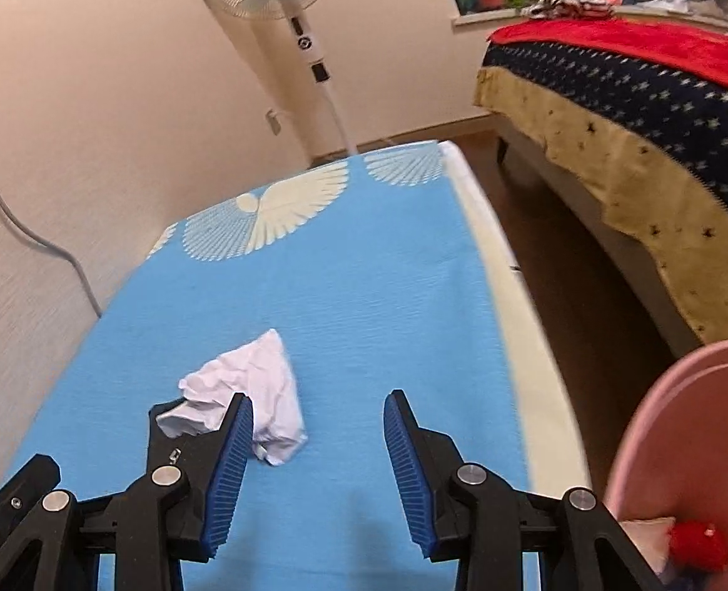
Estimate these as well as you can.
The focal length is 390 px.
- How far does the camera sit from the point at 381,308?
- Maybe 27.4 centimeters.
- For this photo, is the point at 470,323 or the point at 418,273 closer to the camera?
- Looks like the point at 470,323.
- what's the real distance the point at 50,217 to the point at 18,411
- Somewhere around 24.3 centimeters.
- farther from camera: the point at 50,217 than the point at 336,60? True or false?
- false
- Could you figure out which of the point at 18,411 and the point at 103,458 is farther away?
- The point at 18,411 is farther.
